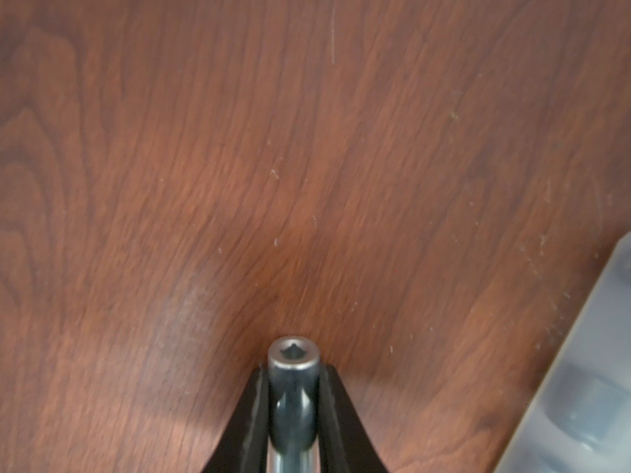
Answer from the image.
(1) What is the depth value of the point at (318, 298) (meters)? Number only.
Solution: 0.094
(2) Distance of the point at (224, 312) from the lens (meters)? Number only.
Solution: 0.089
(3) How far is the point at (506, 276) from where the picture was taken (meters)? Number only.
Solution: 0.104
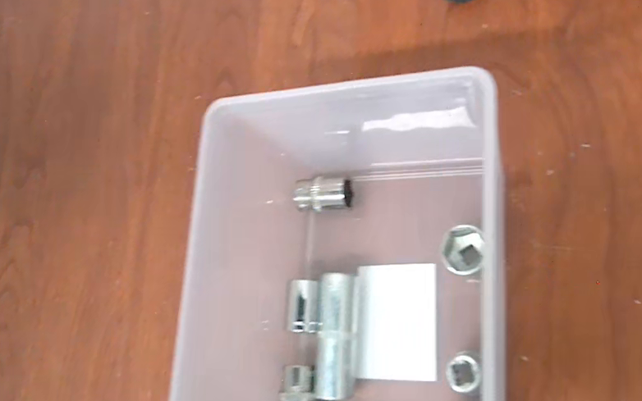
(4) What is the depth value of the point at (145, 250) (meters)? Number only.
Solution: 0.315
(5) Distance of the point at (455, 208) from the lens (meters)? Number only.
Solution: 0.235
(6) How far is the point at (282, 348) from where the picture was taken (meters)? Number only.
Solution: 0.245
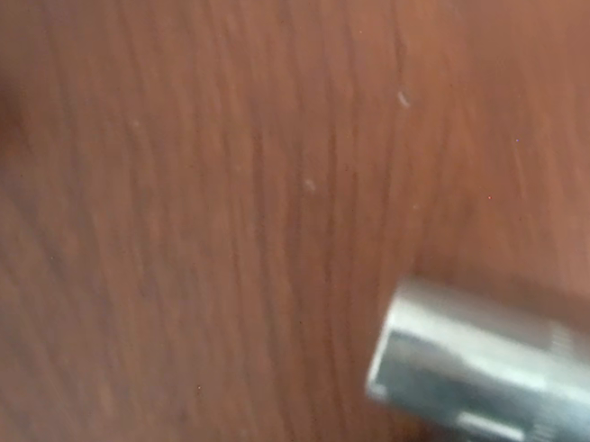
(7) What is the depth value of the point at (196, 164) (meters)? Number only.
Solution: 0.102
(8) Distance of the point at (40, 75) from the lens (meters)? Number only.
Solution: 0.106
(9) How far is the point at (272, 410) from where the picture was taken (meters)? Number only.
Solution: 0.109
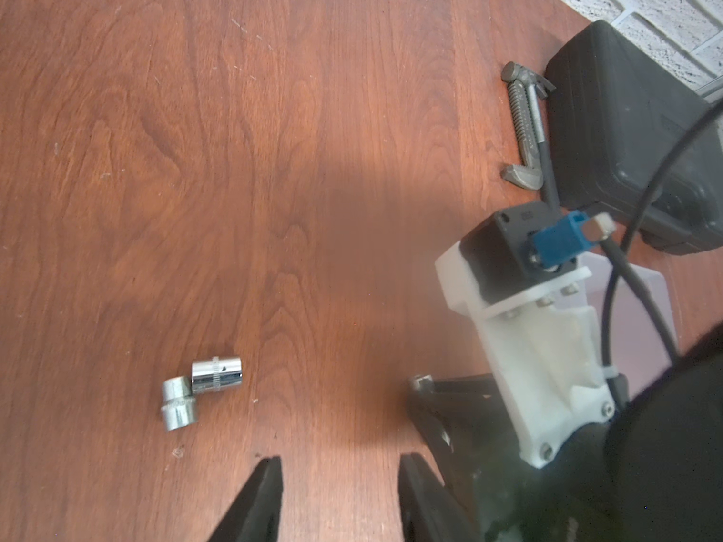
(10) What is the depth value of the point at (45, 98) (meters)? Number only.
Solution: 0.172
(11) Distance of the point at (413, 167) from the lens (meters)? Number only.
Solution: 0.283
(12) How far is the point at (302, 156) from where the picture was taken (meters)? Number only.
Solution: 0.236
